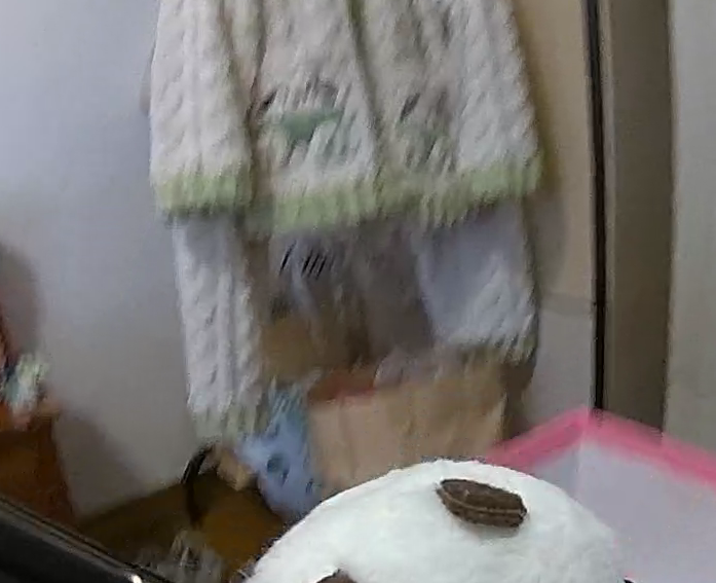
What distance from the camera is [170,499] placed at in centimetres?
167.8

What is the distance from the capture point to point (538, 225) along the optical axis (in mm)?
1247

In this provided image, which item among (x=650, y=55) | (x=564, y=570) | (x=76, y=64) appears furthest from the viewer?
(x=76, y=64)

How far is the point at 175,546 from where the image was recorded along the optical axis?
5.047 ft

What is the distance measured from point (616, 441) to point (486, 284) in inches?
36.74

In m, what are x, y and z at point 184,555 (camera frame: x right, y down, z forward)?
(-0.360, 0.522, 1.466)

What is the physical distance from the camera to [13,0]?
128.8 centimetres

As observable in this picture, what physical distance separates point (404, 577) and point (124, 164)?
1.504m

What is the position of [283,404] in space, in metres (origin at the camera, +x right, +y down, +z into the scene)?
(-0.127, 0.189, 1.290)

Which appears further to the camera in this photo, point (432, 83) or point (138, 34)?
point (138, 34)

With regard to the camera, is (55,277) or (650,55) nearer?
(650,55)

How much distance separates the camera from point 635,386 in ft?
3.981

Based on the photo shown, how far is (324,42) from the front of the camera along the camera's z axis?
980mm

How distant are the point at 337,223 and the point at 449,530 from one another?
0.907 meters

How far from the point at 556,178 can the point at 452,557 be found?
45.13 inches

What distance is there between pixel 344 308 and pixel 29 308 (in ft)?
2.147

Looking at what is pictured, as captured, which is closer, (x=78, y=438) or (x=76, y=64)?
(x=76, y=64)

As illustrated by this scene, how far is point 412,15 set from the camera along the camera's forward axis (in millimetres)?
1063

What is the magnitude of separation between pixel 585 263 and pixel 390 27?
482 mm

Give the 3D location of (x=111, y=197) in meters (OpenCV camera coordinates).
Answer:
(-0.494, -0.205, 1.499)

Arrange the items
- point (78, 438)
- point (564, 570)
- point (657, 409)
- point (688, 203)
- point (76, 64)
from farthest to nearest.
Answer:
point (78, 438) → point (76, 64) → point (657, 409) → point (688, 203) → point (564, 570)

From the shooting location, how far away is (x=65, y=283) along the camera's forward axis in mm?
1472

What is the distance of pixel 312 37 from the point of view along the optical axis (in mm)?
974
